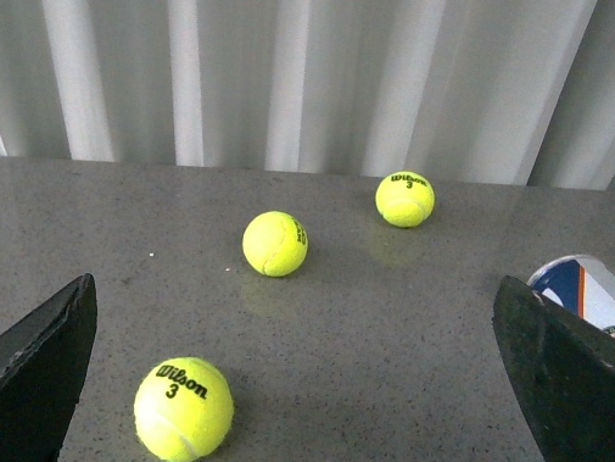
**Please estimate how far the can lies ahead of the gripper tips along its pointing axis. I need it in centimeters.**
Depth-wise, along the approach, the can lies in front of the fingers by 20.3 centimetres.

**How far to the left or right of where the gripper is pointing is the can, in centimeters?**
The lateral move that lines the hand up with the can is 24.2 centimetres right.

